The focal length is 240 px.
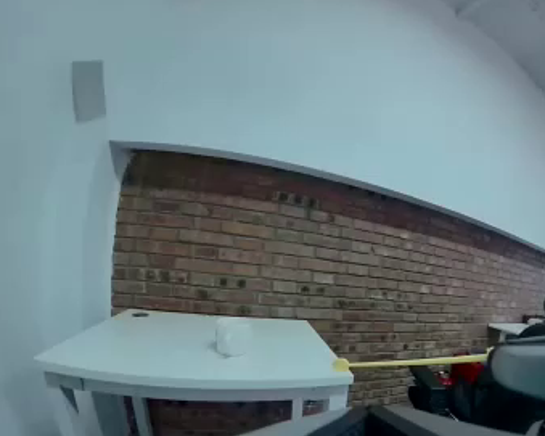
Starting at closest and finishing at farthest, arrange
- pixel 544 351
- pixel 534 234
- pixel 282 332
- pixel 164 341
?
pixel 544 351, pixel 164 341, pixel 282 332, pixel 534 234

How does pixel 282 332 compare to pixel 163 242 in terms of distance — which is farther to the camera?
pixel 163 242

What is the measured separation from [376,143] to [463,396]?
1.200 metres

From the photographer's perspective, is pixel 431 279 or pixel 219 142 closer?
pixel 219 142

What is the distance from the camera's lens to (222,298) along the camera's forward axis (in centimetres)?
107.2

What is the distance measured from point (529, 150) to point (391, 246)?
1.502 meters

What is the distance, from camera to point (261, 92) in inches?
42.59

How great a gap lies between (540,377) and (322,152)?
107.8 centimetres

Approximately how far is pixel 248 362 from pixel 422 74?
1635 millimetres

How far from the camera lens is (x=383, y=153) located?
1.095m

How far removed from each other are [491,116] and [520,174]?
1.549 ft

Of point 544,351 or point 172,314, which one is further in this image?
point 172,314

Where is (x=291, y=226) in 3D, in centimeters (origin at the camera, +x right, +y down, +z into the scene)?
(8.6, 3.5, 115.0)

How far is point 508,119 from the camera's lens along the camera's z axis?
126.5cm

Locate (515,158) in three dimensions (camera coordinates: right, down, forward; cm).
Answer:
(161.4, -57.2, 121.3)

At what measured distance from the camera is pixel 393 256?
1.161 m

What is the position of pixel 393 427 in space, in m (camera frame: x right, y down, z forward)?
(0.040, 0.077, 0.060)

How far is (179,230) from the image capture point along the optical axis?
111.2 centimetres

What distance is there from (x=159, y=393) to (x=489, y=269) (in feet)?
6.205

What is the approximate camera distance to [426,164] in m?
1.112

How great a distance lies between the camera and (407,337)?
1.085 meters

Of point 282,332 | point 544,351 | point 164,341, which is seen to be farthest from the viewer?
point 282,332

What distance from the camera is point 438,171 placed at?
1115 mm
